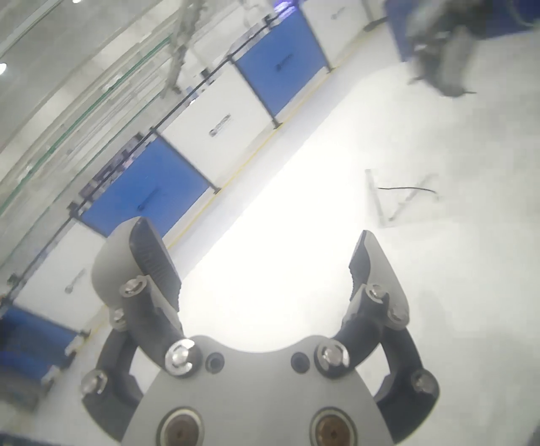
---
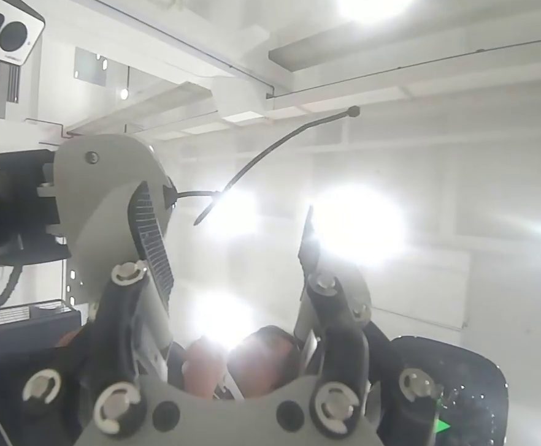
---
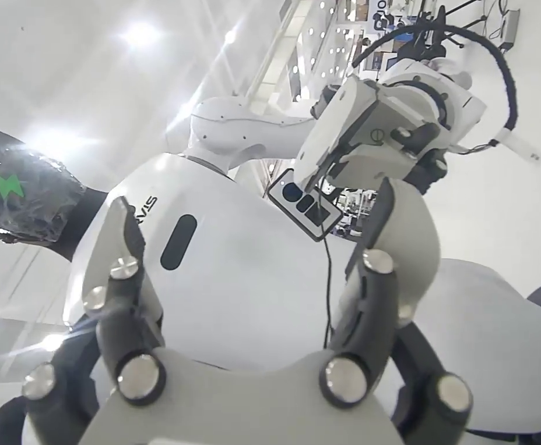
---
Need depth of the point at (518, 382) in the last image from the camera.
Approximately 30.7 centimetres

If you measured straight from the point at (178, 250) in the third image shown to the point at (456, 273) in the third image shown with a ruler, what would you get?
Approximately 34.9 centimetres

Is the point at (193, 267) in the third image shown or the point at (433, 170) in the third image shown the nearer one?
The point at (433, 170) in the third image shown

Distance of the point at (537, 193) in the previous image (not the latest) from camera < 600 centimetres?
Yes

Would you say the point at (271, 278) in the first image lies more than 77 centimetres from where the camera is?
No

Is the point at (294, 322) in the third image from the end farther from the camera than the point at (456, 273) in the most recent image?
No

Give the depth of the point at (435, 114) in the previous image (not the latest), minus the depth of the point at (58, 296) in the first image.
304.5 centimetres

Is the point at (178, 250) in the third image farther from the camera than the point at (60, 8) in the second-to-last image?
No

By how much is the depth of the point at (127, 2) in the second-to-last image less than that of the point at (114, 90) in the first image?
70.0 centimetres

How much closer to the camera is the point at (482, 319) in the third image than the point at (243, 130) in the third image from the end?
277.8 centimetres

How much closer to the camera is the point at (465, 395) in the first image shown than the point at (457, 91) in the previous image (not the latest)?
513.8 centimetres

